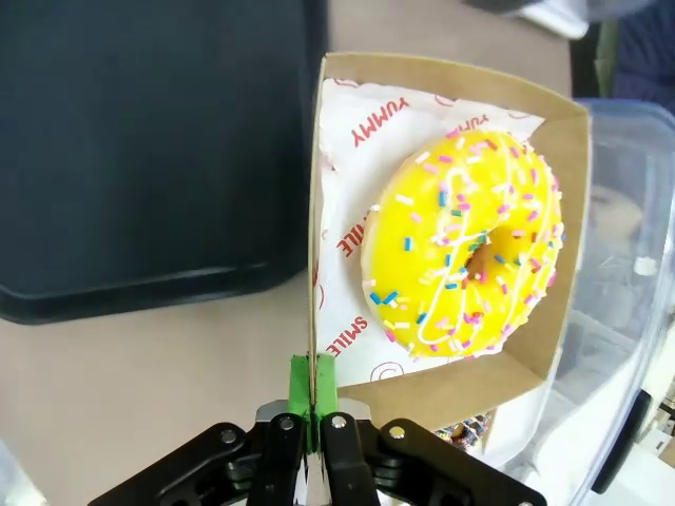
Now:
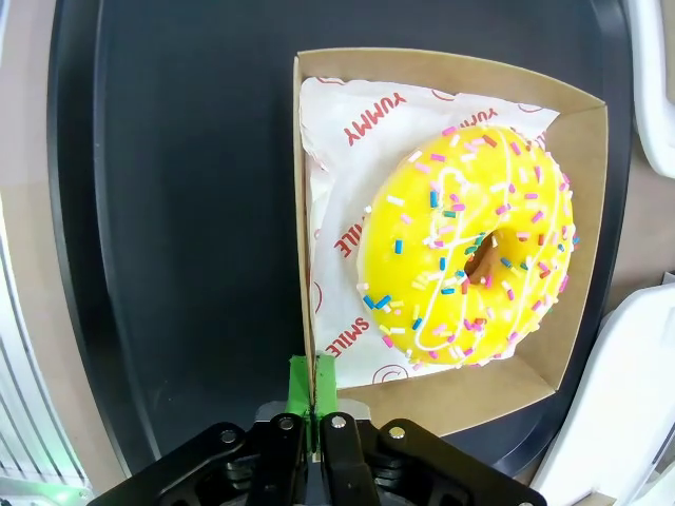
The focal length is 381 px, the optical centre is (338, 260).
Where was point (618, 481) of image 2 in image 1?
hidden
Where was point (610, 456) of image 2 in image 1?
hidden
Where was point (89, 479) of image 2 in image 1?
out of view
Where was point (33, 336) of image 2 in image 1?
out of view
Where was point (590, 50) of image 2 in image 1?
out of view
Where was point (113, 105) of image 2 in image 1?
out of view
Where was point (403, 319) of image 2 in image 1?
moved
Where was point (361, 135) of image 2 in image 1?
moved
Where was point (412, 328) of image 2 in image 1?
moved
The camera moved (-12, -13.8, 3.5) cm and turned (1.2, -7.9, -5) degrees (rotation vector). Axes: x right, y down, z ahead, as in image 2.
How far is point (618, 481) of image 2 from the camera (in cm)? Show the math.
In image 1: hidden, so can't triangulate
Estimated depth ~ 33.9 cm
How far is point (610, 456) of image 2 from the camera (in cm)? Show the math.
In image 1: hidden, so can't triangulate
Estimated depth ~ 29.0 cm
